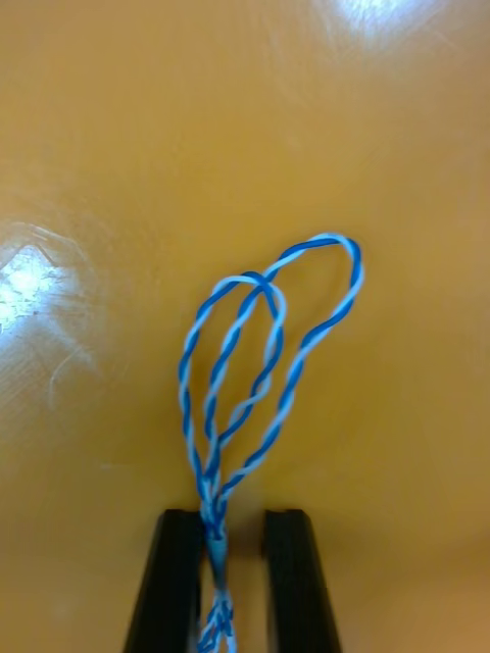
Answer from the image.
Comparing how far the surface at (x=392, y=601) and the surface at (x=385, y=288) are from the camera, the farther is the surface at (x=392, y=601).
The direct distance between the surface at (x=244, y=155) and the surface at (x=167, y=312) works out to 3cm.
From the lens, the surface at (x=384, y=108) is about 7cm away.
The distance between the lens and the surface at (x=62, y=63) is 7cm.
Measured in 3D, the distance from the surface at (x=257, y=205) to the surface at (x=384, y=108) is 3cm.
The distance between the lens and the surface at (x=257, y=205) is 8cm.
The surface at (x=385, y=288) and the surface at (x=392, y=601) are 9cm apart.
